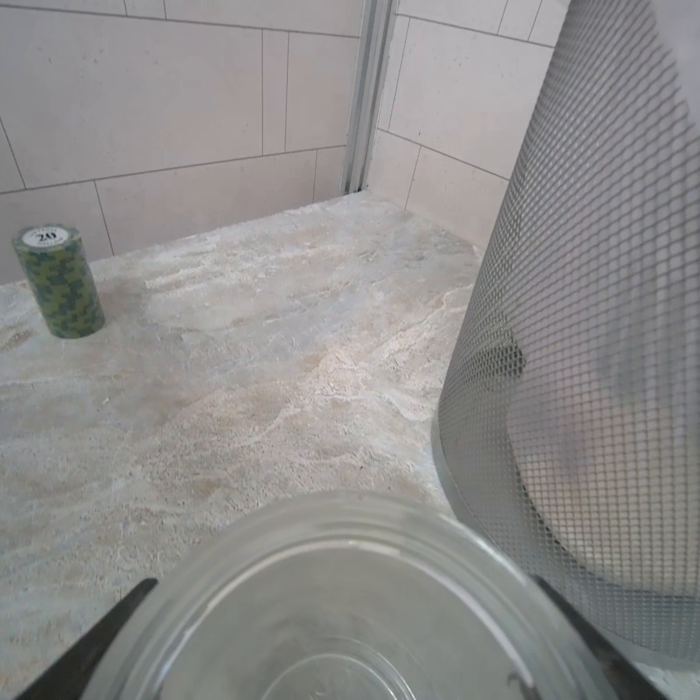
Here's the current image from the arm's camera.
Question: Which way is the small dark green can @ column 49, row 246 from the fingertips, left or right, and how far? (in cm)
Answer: 19.7 centimeters left

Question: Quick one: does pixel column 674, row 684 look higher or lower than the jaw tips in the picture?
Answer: lower

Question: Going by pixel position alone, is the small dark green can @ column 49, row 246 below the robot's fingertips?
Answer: no

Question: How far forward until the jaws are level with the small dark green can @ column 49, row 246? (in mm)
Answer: about 212 millimeters

